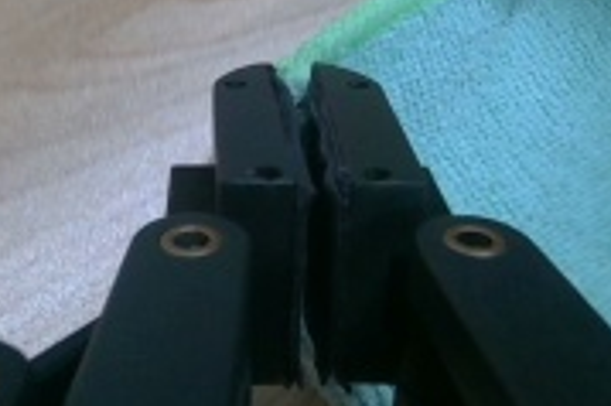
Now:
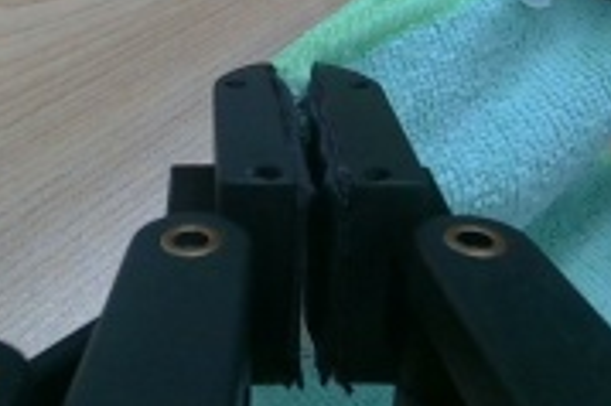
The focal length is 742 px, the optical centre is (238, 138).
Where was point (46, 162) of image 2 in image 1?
hidden
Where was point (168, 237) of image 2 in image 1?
on the gripper
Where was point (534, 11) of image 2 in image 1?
moved
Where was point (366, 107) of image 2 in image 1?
on the gripper
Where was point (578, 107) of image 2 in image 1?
moved
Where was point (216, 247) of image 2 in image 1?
on the gripper
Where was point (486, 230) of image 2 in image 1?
on the gripper
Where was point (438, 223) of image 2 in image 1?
on the gripper
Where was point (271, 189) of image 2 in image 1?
on the gripper
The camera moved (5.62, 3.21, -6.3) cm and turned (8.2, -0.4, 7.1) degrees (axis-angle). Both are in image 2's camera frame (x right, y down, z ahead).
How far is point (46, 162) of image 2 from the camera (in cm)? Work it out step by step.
Match in image 1: hidden, so can't triangulate
Depth by eye ~ 18.3 cm
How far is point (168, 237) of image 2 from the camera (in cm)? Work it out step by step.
Match in image 1: it moves with the camera, so can't triangulate
Depth by eye ~ 7.6 cm
